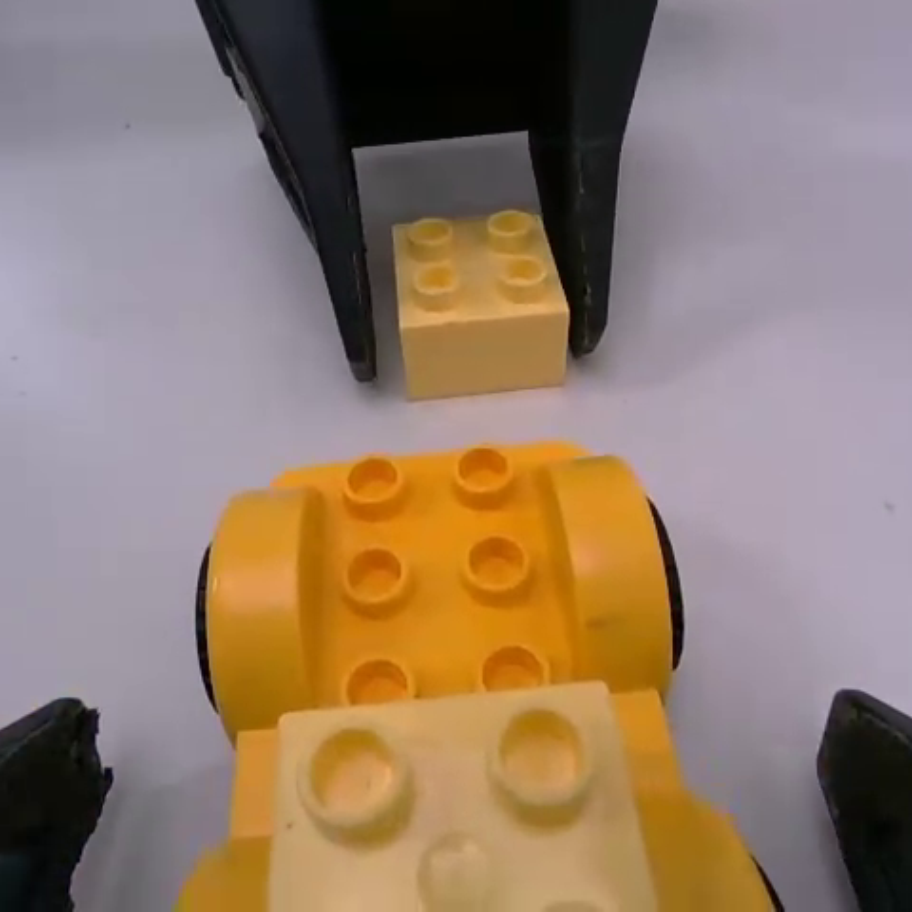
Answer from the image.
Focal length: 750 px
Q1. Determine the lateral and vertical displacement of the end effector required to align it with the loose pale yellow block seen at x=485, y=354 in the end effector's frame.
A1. The in-plane displacement from the gripper axis to the loose pale yellow block seen at x=485, y=354 amounts to 0.5 centimeters right and 2.8 centimeters up.

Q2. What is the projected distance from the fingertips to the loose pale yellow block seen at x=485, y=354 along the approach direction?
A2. The loose pale yellow block seen at x=485, y=354 is 7.0 centimeters ahead.

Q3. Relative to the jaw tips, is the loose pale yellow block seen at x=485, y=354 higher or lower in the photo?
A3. In the photo, the loose pale yellow block seen at x=485, y=354 appears higher than the jaw tips.

